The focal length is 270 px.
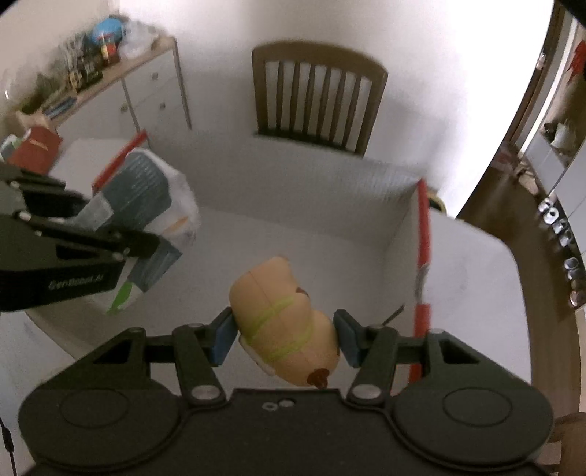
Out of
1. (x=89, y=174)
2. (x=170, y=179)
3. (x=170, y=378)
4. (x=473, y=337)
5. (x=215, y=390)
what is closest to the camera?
(x=215, y=390)

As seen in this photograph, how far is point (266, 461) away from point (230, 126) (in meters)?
1.201

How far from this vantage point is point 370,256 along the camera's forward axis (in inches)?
11.13

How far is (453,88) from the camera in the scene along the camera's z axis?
662 mm

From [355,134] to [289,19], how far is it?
0.468 meters

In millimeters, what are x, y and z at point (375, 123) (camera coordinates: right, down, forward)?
(328, -465, 889)

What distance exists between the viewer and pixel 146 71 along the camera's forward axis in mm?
693

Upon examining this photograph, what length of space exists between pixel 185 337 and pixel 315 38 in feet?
3.070

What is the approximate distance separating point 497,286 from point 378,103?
2.250ft

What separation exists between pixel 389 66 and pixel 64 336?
1019 mm

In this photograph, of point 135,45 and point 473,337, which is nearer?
point 473,337

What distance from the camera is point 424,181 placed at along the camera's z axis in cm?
19.9

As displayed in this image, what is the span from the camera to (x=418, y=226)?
0.183m

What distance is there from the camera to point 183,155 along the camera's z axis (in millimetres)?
254

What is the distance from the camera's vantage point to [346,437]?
4.2 cm

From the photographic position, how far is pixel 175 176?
186 millimetres

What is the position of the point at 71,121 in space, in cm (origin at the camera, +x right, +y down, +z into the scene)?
(-57.1, -34.2, 49.5)

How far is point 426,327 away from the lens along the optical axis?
13.4cm

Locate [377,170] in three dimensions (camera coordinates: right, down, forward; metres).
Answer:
(0.075, -0.066, 0.211)

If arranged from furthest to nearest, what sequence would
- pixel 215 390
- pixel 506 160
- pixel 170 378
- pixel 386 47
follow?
1. pixel 506 160
2. pixel 386 47
3. pixel 170 378
4. pixel 215 390

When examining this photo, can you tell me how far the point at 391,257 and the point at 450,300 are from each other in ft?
0.301

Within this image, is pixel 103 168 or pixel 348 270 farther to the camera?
pixel 103 168

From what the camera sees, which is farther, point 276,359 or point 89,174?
point 89,174
